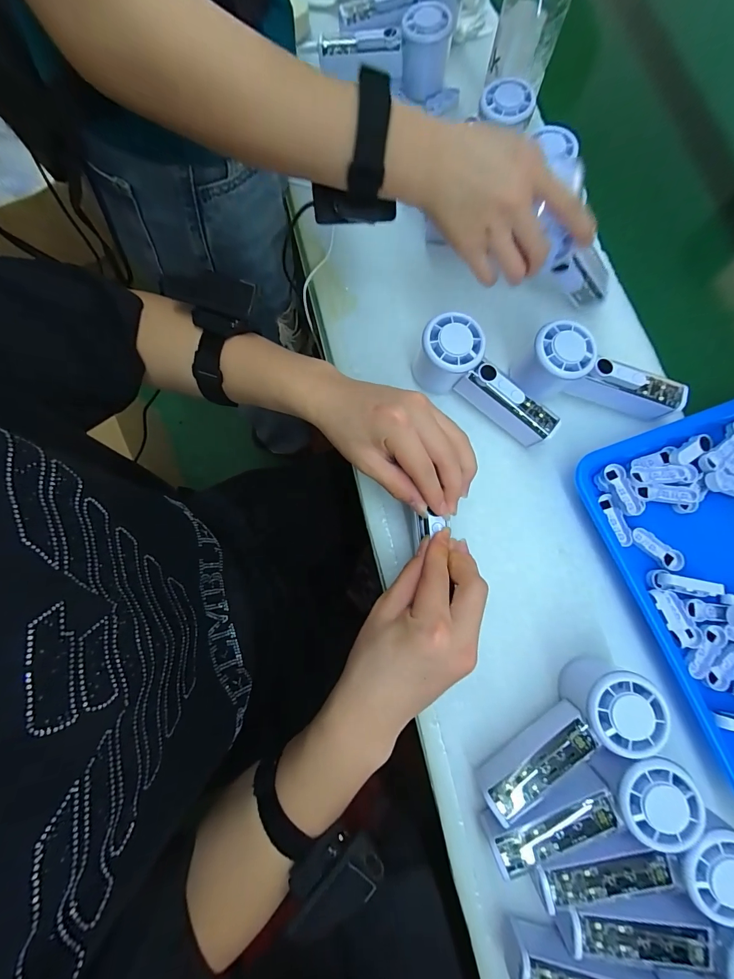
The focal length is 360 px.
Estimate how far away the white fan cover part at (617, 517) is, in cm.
35.0
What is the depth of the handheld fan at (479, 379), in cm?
34.7
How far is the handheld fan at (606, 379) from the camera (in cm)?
35.2
